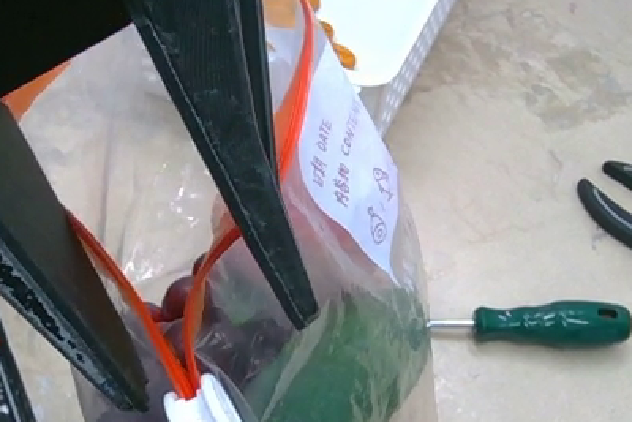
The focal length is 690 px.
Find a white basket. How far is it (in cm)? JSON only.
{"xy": [386, 3], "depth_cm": 57.2}
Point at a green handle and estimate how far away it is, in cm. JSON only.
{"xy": [572, 321], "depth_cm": 38.9}
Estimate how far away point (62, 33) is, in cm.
14.4
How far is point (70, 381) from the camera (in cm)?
41.5
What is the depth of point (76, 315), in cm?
12.0
